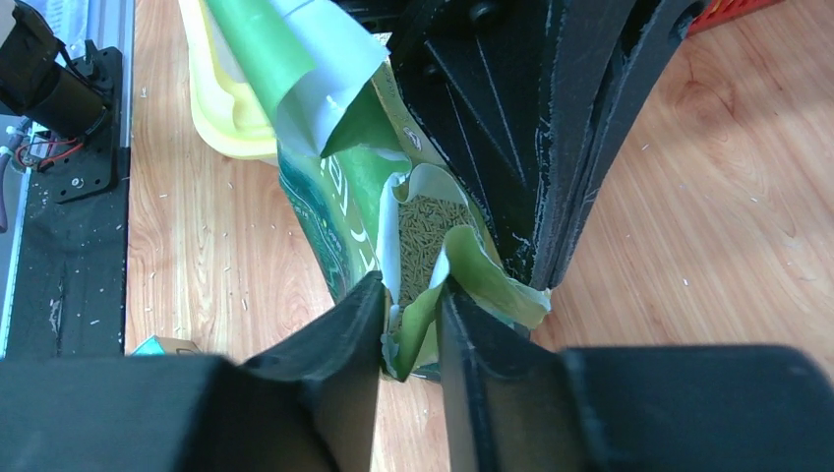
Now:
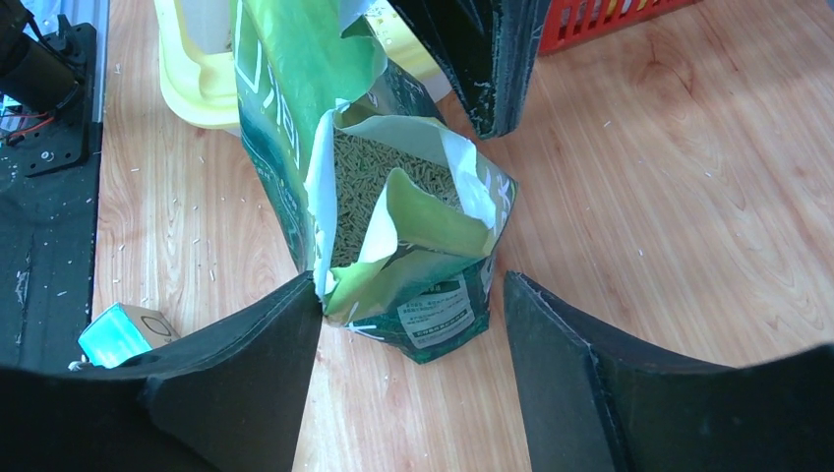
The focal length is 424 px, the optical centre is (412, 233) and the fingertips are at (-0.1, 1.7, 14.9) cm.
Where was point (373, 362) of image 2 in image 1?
[411, 396]
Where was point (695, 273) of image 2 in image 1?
[744, 304]
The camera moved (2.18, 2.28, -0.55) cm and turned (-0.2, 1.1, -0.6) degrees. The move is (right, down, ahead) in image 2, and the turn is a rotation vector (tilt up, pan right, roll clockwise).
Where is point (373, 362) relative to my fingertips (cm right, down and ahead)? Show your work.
Match in image 1: (411, 396)
Lens distortion: small
With the camera's turn undone = (411, 396) rotated by (0.2, -1.1, 0.6) degrees = (401, 394)
Shift in y = 394 − 362 = 32 px
Pixels from centre = 394 − 233 = 161 px
Depth = (focal length × move down − pixels from centre × move ahead) / shift = (424 × 2.28 − 161 × (-0.55)) / 32 = (966.72 − (-88.55)) / 32 = 1055.27 / 32 = 33.0 cm
Right of the camera = (x − centre x) × depth / focal length = (373 − 412) × 33.0 / 424 = -3.0 cm
Down from the camera = (y − centre y) × depth / focal length = (362 − 233) × 33.0 / 424 = 10.0 cm
From the fingertips = (right, down, depth) − fingertips = (-3.0, 10.0, 33.0) − (-0.1, 1.7, 14.9) = (-2.9, 8.3, 18.1) cm
Between the fingers? no
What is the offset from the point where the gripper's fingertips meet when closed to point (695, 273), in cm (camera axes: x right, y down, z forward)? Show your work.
Match in image 1: (744, 304)
Lens distortion: small
With the camera's turn undone = (744, 304) rotated by (0.2, -1.1, 0.6) degrees = (730, 305)
Shift in x = 730 − 695 = 35 px
Pixels from centre = 730 − 412 = 318 px
Depth = (focal length × move right − pixels from centre × move ahead) / shift = (424 × 2.18 − 318 × (-0.55)) / 35 = (924.32 − (-174.9)) / 35 = 1099.22 / 35 = 31.4 cm
Right of the camera ≈ 21.2 cm
Down from the camera ≈ 3.0 cm
From the fingertips = (right, down, depth) − fingertips = (21.2, 3.0, 31.4) − (-0.1, 1.7, 14.9) = (21.3, 1.3, 16.5) cm
Between the fingers? no
